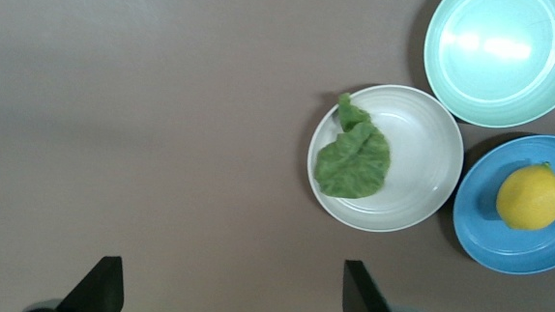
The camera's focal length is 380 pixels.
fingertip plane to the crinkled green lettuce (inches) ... 13.1
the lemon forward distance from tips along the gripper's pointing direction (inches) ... 11.0
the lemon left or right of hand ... right
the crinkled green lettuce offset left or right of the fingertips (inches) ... 5.3 right
